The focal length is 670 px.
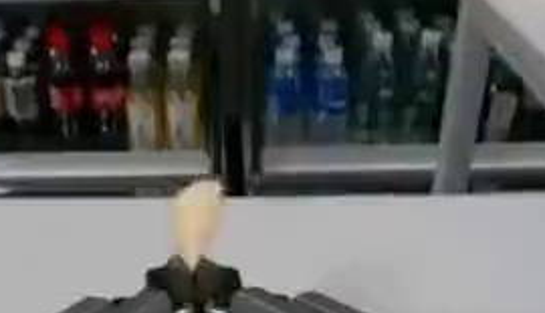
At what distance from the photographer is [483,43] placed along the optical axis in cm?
94.0

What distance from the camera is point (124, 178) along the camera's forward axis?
1176 millimetres

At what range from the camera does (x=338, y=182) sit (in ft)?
3.964

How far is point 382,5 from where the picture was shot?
1.298 meters

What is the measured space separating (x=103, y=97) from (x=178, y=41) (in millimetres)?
171

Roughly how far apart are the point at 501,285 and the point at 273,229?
11.8 cm

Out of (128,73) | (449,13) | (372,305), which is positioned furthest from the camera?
(449,13)

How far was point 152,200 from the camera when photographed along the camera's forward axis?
397 mm

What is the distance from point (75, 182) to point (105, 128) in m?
0.116

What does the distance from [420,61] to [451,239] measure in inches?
32.86

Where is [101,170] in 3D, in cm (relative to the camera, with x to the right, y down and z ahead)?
(-30.7, 2.5, 117.0)

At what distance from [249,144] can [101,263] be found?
0.808m

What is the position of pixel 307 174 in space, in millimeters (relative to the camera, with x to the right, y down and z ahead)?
(57, 31, 1187)

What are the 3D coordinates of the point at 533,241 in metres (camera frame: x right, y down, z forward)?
(0.138, 0.045, 0.382)

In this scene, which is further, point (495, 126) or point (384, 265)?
point (495, 126)

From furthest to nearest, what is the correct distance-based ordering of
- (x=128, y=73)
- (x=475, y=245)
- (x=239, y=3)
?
(x=128, y=73), (x=239, y=3), (x=475, y=245)

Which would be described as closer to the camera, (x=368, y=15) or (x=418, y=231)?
(x=418, y=231)

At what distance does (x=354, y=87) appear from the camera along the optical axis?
1.197 meters

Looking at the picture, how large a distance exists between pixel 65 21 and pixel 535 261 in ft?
3.438

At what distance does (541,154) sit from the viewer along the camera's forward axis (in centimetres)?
125.8

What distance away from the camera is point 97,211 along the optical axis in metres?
0.388

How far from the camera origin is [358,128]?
123.0 cm
